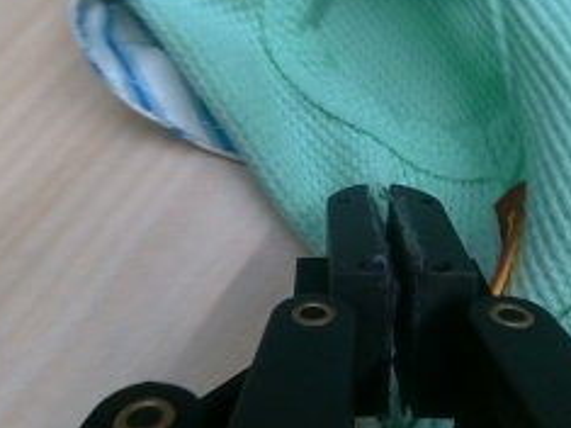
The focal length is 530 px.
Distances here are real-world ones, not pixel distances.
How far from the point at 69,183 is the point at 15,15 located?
0.177 feet

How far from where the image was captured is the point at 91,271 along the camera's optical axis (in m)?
0.120

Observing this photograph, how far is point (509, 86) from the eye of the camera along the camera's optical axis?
92mm

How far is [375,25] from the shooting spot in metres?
0.121

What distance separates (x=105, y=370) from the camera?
0.371ft

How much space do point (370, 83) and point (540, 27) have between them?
39 mm

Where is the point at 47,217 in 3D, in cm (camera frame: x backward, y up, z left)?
(-12.5, -0.1, 5.4)

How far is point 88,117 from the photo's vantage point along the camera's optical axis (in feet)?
0.439

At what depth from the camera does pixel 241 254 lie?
0.395 feet

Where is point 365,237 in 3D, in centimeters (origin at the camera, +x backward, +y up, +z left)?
(-8.3, -0.4, -1.3)

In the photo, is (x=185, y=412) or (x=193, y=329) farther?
(x=193, y=329)

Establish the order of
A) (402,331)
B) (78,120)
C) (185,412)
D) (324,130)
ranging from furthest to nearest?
(78,120), (324,130), (402,331), (185,412)

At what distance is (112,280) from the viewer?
0.120m

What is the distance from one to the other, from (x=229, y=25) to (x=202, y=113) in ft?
0.070

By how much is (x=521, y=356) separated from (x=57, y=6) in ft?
0.473

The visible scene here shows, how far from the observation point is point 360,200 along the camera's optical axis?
0.094 meters

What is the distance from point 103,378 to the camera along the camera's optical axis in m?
0.113

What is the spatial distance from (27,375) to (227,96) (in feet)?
0.231

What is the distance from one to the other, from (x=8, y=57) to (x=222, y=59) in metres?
0.066

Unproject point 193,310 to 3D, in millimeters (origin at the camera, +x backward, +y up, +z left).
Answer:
(-117, -21, 20)

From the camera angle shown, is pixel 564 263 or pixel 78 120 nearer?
pixel 564 263

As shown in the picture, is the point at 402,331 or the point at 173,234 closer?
the point at 402,331

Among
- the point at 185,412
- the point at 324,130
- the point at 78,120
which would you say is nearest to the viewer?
the point at 185,412
